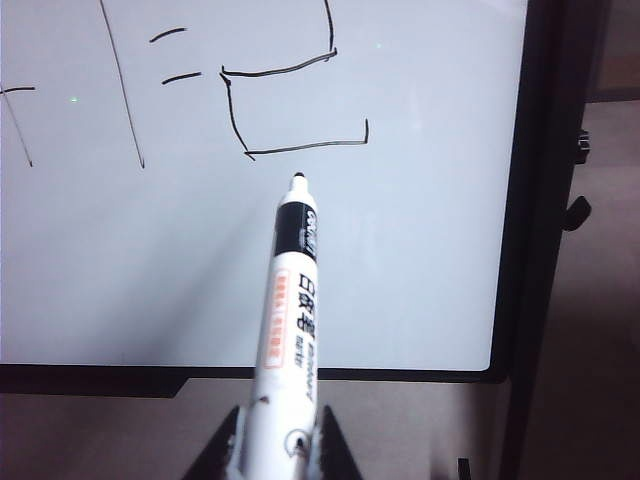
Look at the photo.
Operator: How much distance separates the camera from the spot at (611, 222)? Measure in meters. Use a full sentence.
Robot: The depth of the spot at (611, 222) is 1.776 m.
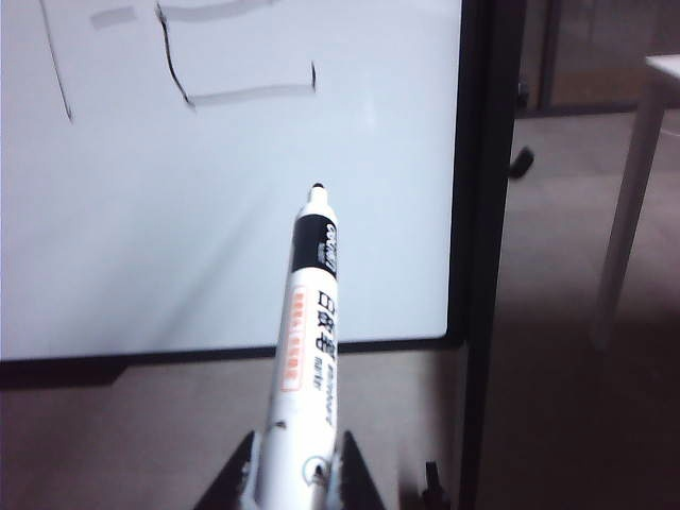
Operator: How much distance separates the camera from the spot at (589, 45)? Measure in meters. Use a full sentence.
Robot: The depth of the spot at (589, 45) is 2.817 m.
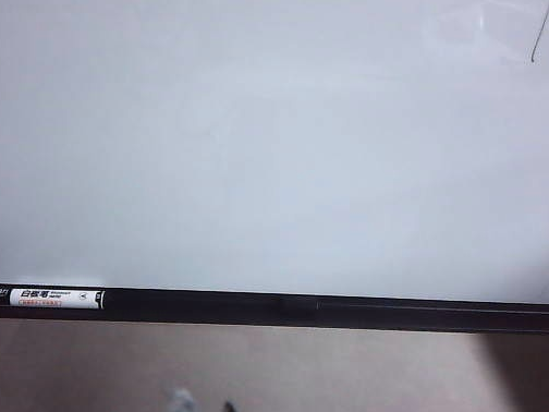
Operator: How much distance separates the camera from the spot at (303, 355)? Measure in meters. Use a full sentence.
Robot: The depth of the spot at (303, 355) is 1.330 m.
